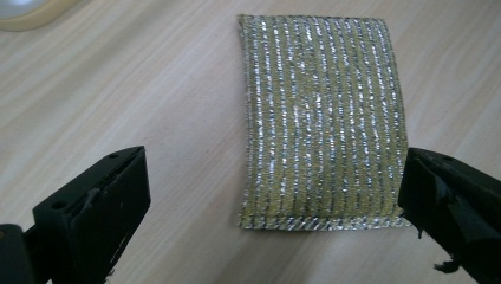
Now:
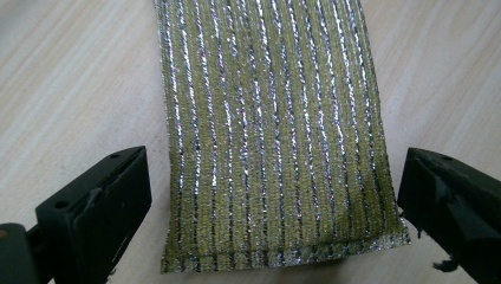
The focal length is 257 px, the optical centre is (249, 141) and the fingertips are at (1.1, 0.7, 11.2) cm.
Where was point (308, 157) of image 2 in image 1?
[352, 150]
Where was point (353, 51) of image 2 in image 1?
[387, 79]
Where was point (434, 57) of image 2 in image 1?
[443, 90]
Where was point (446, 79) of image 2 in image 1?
[452, 107]
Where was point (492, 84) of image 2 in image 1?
[488, 114]
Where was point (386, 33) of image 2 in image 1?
[408, 69]
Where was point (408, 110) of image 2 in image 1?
[423, 127]
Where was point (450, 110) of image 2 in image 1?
[456, 130]
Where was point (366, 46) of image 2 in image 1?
[396, 76]
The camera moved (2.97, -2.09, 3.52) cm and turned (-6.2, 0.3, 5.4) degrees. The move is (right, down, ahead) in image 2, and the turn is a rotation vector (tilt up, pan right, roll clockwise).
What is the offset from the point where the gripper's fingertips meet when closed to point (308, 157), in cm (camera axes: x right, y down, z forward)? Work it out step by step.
Match in image 1: (352, 150)
Lens distortion: small
With the camera's turn undone = (352, 150) rotated by (6.2, -0.3, -5.4) degrees = (350, 112)
Parallax in y = 112 - 157 = -45 px
Pixels from centre = 112 - 141 = -29 px
Depth = (focal length * move down - pixels from centre * move ahead) / parallax = (257 * (-2.09) - (-29) * 3.52) / (-45) = (-537.13 - (-102.08)) / (-45) = -435.05 / (-45) = 9.7 cm
Right of the camera = (x - centre x) * depth / focal length = (308 - 249) * 9.7 / 257 = 2.2 cm
Down from the camera = (y - centre y) * depth / focal length = (157 - 141) * 9.7 / 257 = 0.6 cm
From the fingertips = (right, down, depth) - fingertips = (2.2, 0.6, 9.7) - (1.1, 0.7, 11.2) = (1.1, -0.1, -1.5) cm
Would the fingertips close on that exact spot? yes
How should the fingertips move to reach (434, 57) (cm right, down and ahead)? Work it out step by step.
Match in image 1: (443, 90)
Lens distortion: small
With the camera's turn undone = (443, 90) rotated by (6.2, -0.3, -5.4) degrees = (440, 42)
Parallax in y = 42 - 57 = -15 px
Pixels from centre = 42 - 141 = -99 px
Depth = (focal length * move down - pixels from centre * move ahead) / parallax = (257 * (-2.09) - (-99) * 3.52) / (-15) = (-537.13 - (-348.48)) / (-15) = -188.65 / (-15) = 12.6 cm
Right of the camera: about 9.2 cm
Down from the camera: about -4.2 cm
From the fingertips = (right, down, depth) - fingertips = (9.2, -4.2, 12.6) - (1.1, 0.7, 11.2) = (8.1, -4.9, 1.4) cm
Would the fingertips close on that exact spot? no
